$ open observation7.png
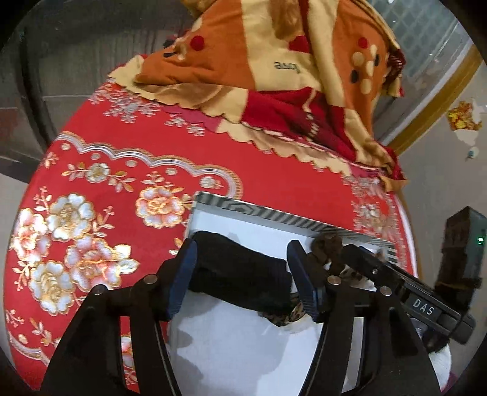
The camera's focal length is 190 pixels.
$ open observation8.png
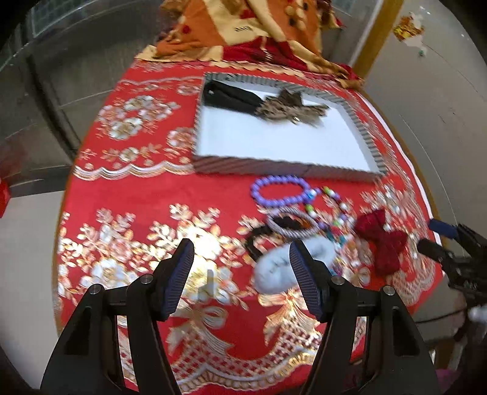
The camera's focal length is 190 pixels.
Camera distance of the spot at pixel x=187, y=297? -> 6.8 inches
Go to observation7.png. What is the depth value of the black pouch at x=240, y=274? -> 5.5 inches
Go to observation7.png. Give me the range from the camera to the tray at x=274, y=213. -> 7.2 inches
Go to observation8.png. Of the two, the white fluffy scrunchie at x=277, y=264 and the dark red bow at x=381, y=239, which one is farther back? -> the dark red bow
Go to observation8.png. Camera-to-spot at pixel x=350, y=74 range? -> 20.0 inches
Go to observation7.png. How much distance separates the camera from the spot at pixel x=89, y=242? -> 5.2 inches
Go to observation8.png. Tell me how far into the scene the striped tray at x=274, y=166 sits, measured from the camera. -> 9.1 inches
